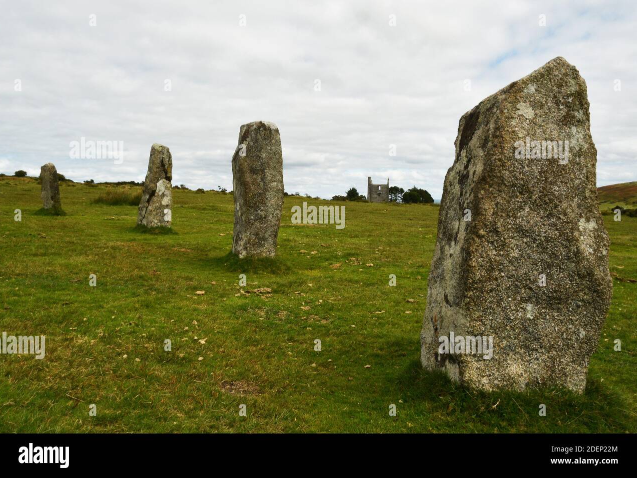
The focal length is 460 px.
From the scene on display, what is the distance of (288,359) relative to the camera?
8.60 meters

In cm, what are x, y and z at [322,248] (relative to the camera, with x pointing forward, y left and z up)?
(2009, -20, -43)

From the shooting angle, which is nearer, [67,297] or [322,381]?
[322,381]

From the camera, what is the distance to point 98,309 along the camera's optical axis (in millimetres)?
10263

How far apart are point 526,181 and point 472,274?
1.50 metres

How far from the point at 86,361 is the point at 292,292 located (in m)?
6.47

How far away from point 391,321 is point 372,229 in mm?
18210

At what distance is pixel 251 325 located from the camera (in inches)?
406

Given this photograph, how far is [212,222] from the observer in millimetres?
28200

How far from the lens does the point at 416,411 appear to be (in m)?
6.43

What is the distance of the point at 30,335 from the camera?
8528 mm

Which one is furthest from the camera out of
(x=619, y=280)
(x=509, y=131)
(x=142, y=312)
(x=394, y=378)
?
(x=619, y=280)

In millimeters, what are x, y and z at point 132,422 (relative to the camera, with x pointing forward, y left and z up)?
(5932, 2409, -2367)

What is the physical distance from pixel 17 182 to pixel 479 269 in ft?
178

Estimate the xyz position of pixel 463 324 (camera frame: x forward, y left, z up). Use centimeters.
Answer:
(633, -200, -118)

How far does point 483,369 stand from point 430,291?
1617mm

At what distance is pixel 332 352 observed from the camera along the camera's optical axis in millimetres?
9062

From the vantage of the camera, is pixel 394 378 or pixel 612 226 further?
pixel 612 226

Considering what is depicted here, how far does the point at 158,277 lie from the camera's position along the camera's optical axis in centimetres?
1364

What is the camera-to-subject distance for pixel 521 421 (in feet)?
19.7

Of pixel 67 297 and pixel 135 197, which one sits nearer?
pixel 67 297

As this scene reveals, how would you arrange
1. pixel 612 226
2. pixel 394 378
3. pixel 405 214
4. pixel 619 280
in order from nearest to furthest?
pixel 394 378 → pixel 619 280 → pixel 612 226 → pixel 405 214

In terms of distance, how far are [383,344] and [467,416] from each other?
135 inches
